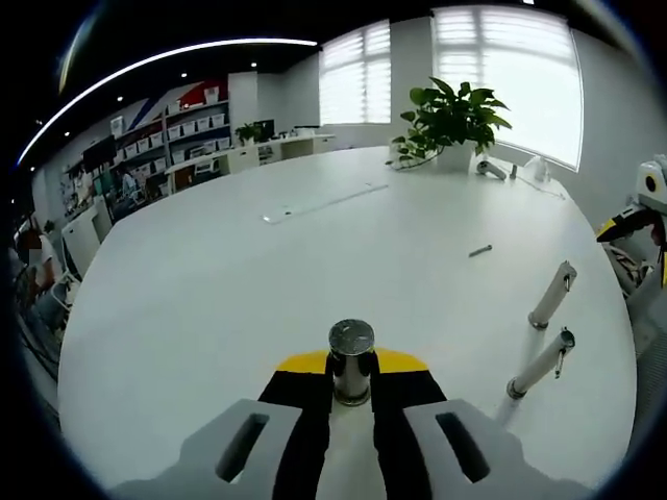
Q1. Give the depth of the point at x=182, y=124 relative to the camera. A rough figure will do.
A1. Looks like 2.92 metres.

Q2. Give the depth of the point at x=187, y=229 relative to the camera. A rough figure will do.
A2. Looks like 0.33 metres.

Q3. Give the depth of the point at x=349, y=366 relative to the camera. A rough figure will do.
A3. Looks like 0.09 metres.

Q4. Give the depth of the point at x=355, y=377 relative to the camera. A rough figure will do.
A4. Looks like 0.09 metres.

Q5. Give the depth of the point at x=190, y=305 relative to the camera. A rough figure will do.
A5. Looks like 0.18 metres.

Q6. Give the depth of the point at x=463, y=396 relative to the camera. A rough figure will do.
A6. Looks like 0.11 metres.

